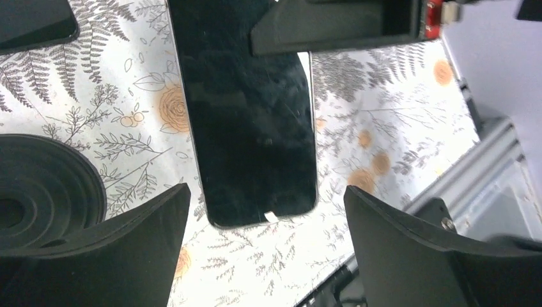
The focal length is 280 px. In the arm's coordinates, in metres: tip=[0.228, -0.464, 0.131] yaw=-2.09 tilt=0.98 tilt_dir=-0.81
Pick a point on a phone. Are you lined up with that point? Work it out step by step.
Phone: pixel (247, 91)
Spot straight below the gripper: (257, 188)
Error right in the picture ~ -0.012 m
Error up in the picture ~ 0.054 m
Picture right, in the arm's axes = (cos(yaw), sin(yaw)) = (cos(-2.09), sin(-2.09)) = (-0.496, -0.868)
Picture up, in the arm's axes = (-sin(yaw), cos(yaw)) = (0.868, -0.496)
Move = error right * picture right + error up * picture up = -0.012 * (-0.496, -0.868) + 0.054 * (0.868, -0.496) = (0.053, -0.016) m
Goal = tip + move = (0.228, -0.464) + (0.053, -0.016) = (0.281, -0.480) m
Distance to move = sqrt(0.053**2 + (-0.016)**2) = 0.055 m
Lined up (within 0.02 m)? 0.055 >= 0.02, so no
